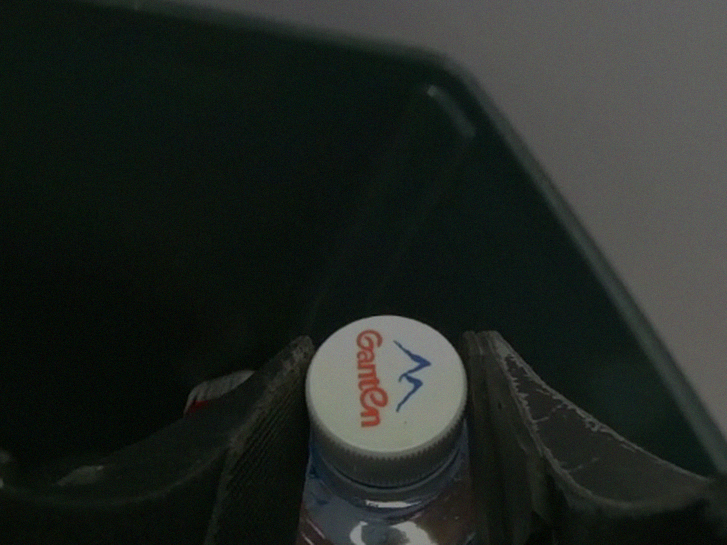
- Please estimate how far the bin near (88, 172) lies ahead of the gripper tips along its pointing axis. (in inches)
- 5.0 inches
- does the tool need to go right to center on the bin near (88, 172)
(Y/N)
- N
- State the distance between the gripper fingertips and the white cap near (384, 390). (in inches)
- 1.5 inches
